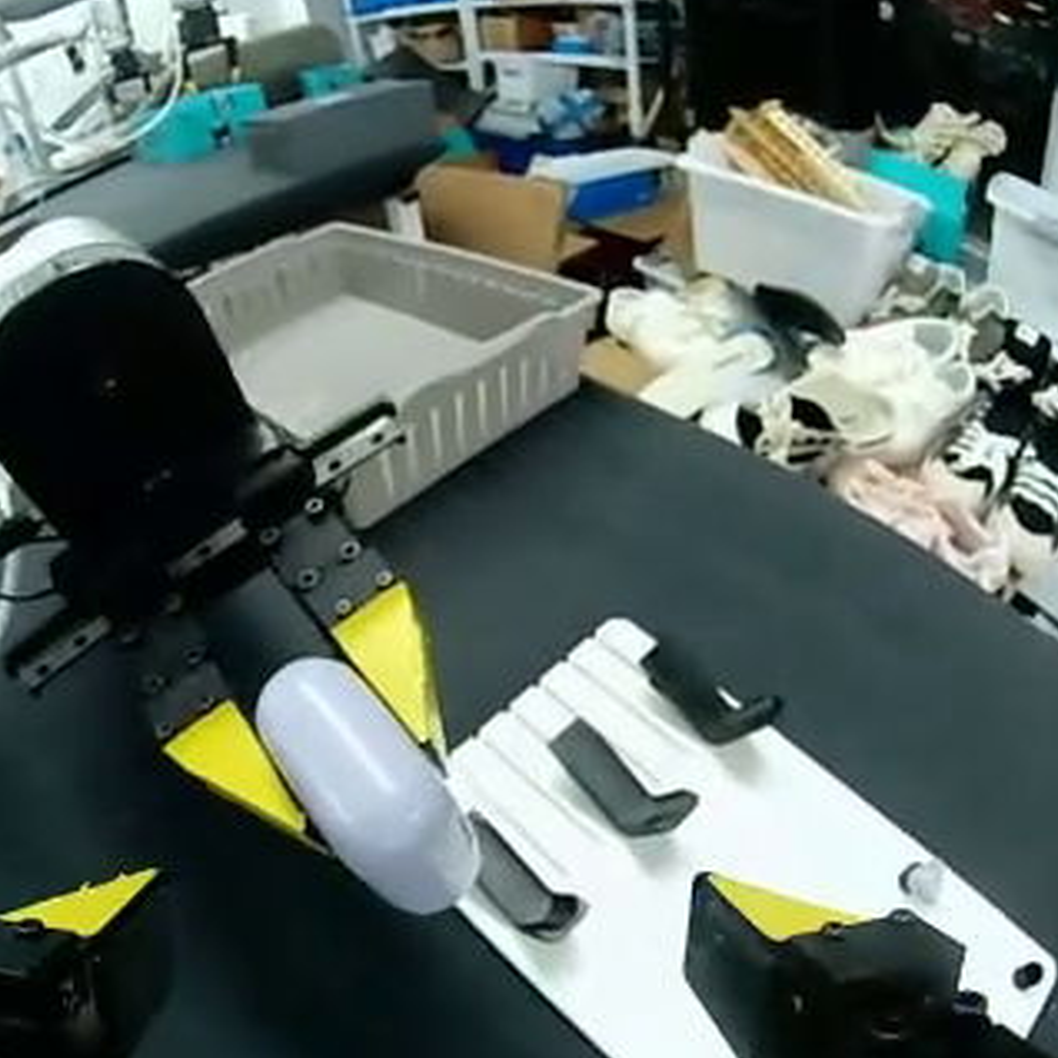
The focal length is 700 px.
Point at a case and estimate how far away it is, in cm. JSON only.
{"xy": [360, 776], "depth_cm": 11.6}
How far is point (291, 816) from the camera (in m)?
0.131
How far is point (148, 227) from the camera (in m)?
1.077
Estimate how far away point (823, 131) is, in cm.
120.4
